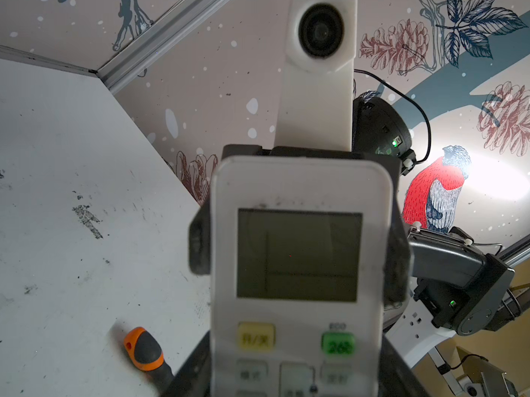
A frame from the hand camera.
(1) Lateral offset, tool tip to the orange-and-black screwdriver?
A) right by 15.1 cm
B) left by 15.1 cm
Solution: B
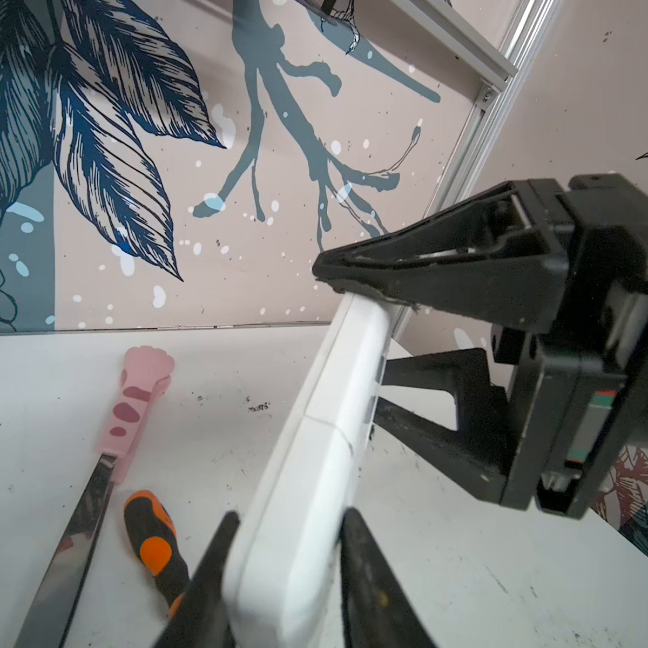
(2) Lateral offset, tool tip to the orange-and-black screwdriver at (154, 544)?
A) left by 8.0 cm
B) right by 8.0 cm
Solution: A
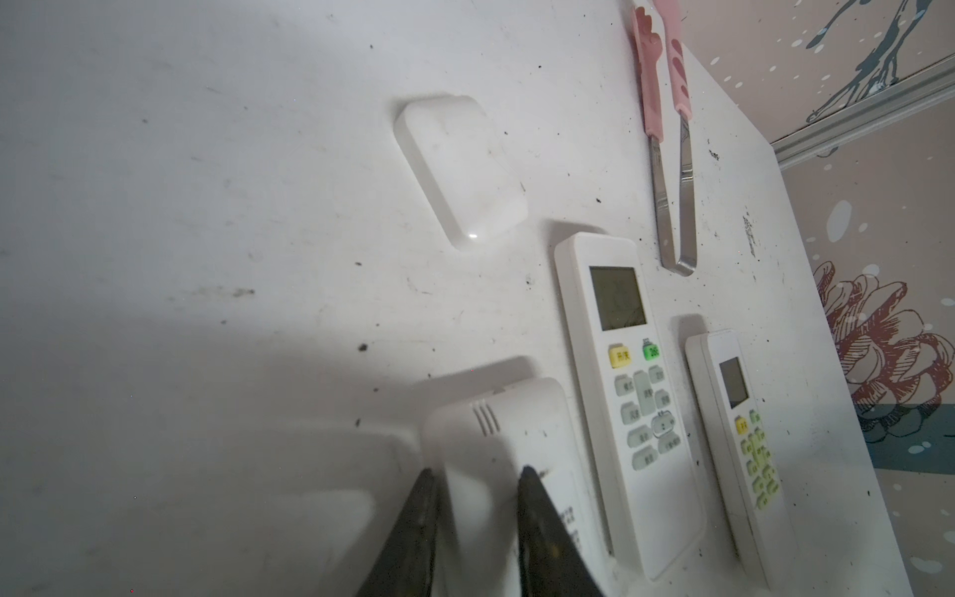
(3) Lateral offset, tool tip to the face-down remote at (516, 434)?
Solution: Right by 1.3 cm.
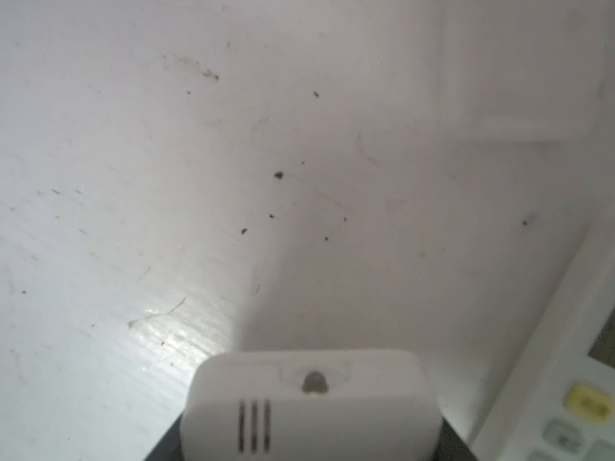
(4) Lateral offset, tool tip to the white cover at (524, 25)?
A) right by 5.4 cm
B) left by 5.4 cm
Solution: A
